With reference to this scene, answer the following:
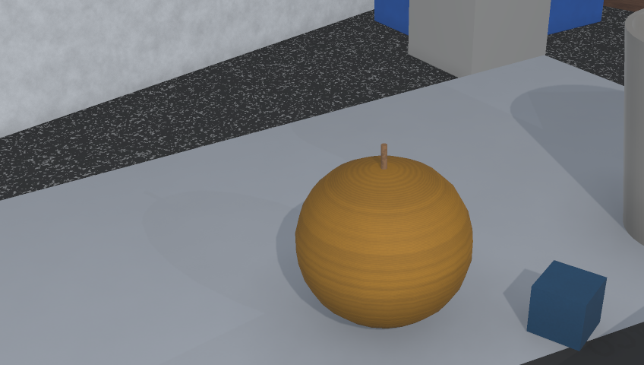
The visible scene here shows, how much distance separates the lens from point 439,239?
1.023 ft

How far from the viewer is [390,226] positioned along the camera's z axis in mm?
308

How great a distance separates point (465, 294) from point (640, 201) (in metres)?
0.096

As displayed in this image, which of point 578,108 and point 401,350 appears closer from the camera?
point 401,350

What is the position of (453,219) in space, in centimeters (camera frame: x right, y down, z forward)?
(5.0, 1.4, 31.9)

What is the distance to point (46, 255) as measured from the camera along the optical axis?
0.401 meters

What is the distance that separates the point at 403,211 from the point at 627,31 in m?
0.138

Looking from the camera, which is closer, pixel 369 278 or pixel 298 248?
pixel 369 278

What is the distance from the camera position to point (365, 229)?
308mm

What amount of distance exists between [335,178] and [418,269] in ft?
0.163

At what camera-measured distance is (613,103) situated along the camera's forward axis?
54.2 cm

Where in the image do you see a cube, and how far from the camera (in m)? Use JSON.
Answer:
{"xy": [566, 304], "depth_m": 0.323}

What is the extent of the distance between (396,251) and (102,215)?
0.191m

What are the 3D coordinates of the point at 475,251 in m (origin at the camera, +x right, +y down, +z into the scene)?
(0.073, 0.033, 0.394)

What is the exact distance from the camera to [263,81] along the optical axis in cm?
306.2

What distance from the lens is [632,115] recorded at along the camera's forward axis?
0.372 metres

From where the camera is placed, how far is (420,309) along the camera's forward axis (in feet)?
1.048

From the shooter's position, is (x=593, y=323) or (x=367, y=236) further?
(x=593, y=323)
